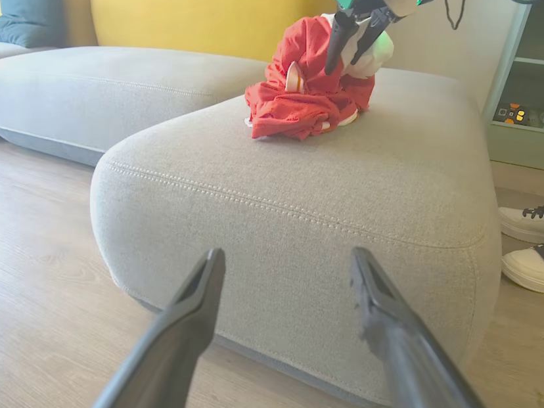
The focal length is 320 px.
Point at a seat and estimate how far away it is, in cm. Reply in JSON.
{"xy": [299, 202], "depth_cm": 35.1}
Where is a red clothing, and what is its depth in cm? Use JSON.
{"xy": [304, 91], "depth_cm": 42.8}
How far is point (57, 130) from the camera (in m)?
1.029
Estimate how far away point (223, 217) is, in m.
0.376
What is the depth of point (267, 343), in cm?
43.4
